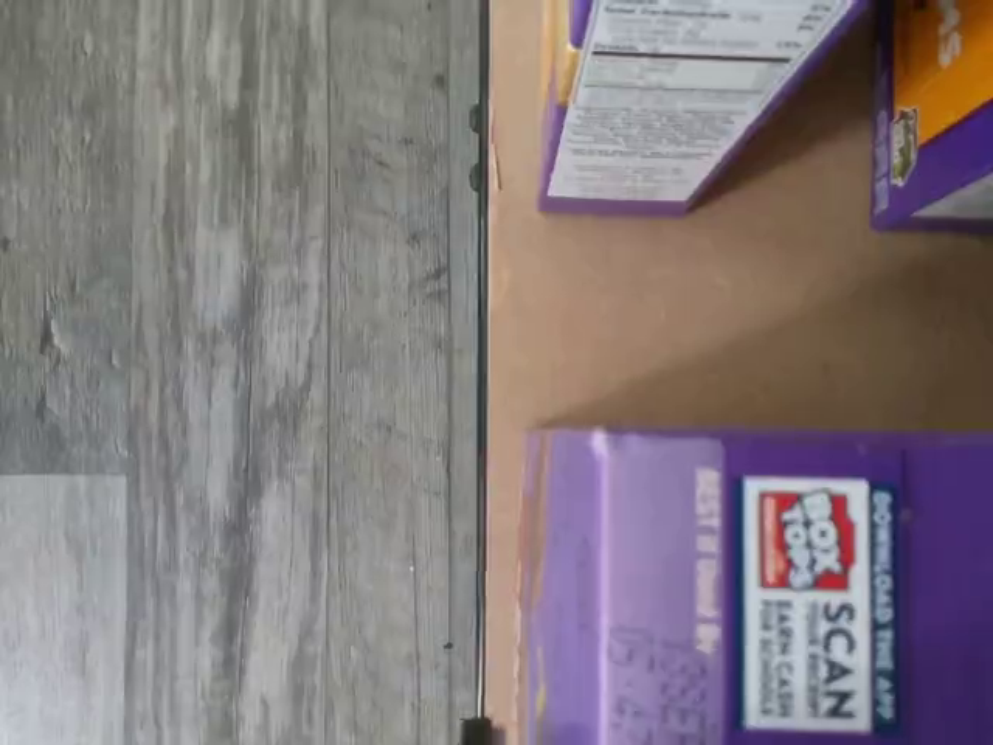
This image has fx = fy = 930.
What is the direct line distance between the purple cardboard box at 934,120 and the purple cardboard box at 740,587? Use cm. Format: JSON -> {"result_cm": 20.9}
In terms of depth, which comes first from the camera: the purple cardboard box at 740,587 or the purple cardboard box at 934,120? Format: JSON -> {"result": "purple cardboard box at 740,587"}
